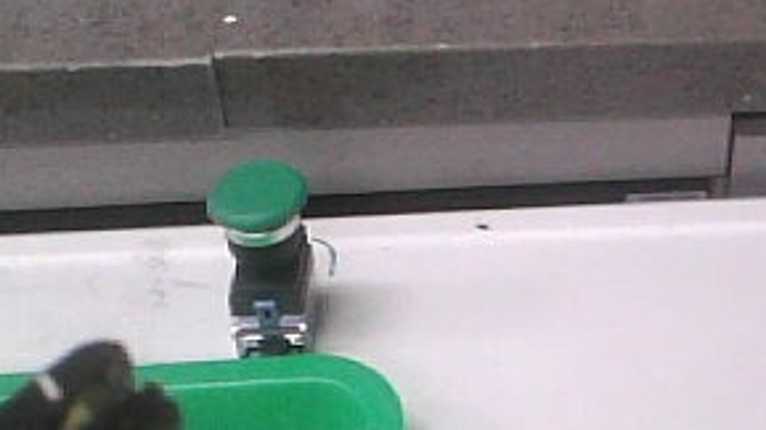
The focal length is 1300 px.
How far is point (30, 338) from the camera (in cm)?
54.9
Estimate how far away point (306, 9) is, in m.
0.586
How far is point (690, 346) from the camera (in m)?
0.541
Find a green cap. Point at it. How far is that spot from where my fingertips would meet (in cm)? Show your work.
Where the fingertips would meet: pixel (593, 426), depth: about 11.7 cm
Green cap: pixel (258, 197), depth: about 50.7 cm
Forward = object depth - fingertip depth = 50.7 - 11.7 = 39.0 cm
Right of the fingertips: about -12.0 cm
Down from the fingertips: about 1.9 cm
Total distance = sqrt(forward^2 + right^2 + down^2) = sqrt(39.0^2 + (-12.0)^2 + 1.9^2) = 40.8 cm
